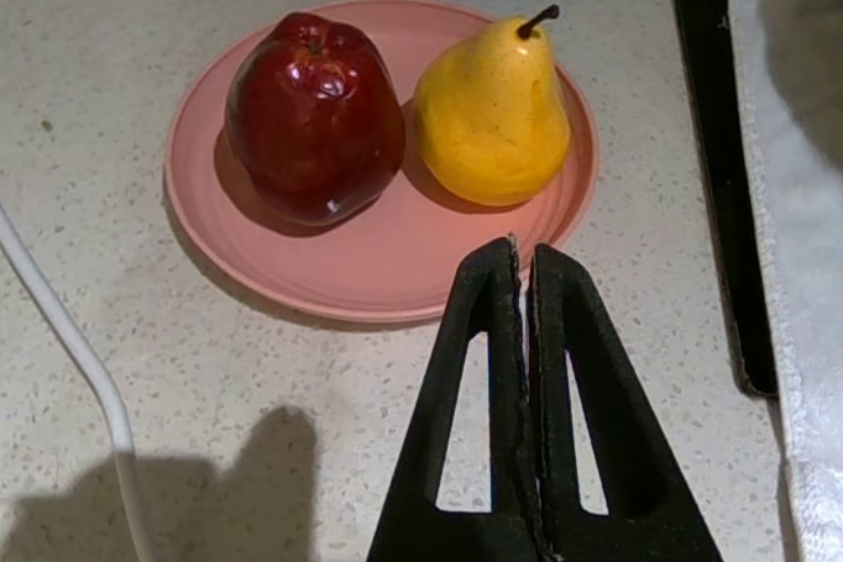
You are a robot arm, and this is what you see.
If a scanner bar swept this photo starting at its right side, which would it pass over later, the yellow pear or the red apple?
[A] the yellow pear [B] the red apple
B
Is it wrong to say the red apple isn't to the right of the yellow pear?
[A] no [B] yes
A
